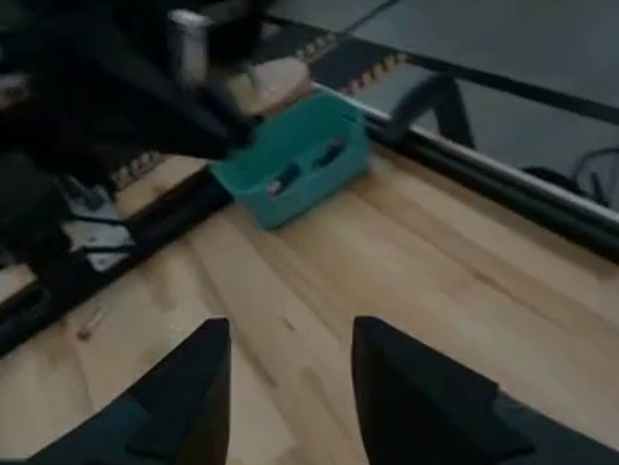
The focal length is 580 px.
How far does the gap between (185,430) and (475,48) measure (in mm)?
2547

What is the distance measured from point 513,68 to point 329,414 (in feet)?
6.75

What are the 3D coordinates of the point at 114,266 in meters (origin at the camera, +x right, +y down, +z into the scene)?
(-0.216, 0.037, 0.616)

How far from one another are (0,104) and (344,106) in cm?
45.6

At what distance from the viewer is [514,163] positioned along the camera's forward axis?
183.0 centimetres

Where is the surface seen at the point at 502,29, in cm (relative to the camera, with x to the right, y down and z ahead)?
(75.6, -81.0, 244.0)

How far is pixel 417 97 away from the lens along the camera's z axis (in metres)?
0.60

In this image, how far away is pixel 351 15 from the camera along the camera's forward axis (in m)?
3.11

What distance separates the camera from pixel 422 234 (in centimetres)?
51.7

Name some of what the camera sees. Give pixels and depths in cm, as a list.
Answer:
- teal tray (296, 163): 65.2 cm

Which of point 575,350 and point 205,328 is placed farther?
point 575,350

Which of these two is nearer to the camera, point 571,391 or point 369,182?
point 571,391

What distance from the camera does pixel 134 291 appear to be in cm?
59.6

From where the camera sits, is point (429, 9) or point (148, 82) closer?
point (148, 82)

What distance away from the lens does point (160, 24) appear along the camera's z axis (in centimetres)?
23.1

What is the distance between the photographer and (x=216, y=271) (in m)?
0.57

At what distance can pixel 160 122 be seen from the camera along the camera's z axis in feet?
0.70

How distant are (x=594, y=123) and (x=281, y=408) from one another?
5.598ft
